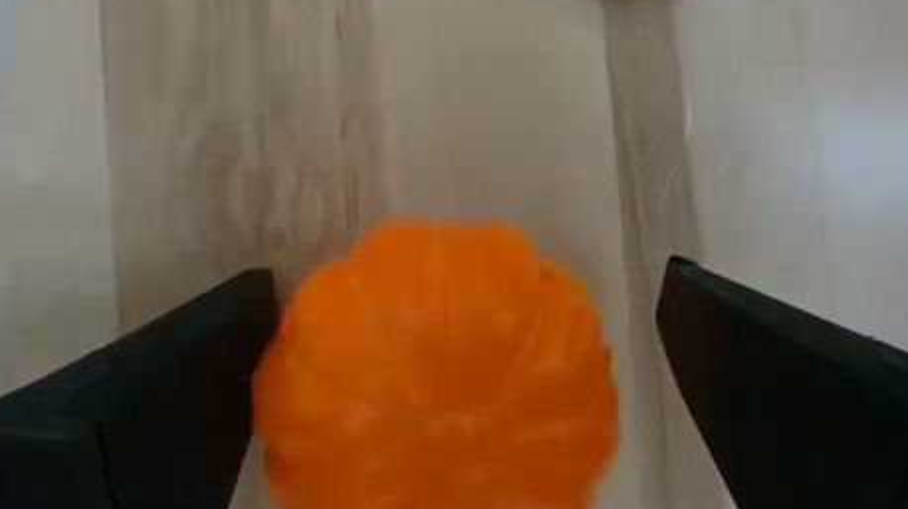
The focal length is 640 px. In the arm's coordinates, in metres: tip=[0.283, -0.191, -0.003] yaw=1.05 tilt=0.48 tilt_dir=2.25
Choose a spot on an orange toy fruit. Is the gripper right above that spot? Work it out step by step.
Orange toy fruit: at (439, 391)
Going straight down, the gripper lands at: (461, 293)
Offset right in the picture ≈ -0.010 m
Offset up in the picture ≈ -0.010 m
Picture right, in the arm's axes = (cos(yaw), sin(yaw)) = (cos(1.05), sin(1.05)) = (0.498, 0.867)
Picture up, in the arm's axes = (-sin(yaw), cos(yaw)) = (-0.867, 0.498)
Move = offset right × picture right + offset up × picture up = -0.010 × (0.498, 0.867) + (-0.010) × (-0.867, 0.498) = (0.004, -0.014) m
Target = tip + move = (0.283, -0.191) + (0.004, -0.014) = (0.287, -0.205) m
Length of the move = √(0.004² + (-0.014)²) = 0.015 m
Lined up (within 0.02 m)? 0.015 < 0.02, so yes
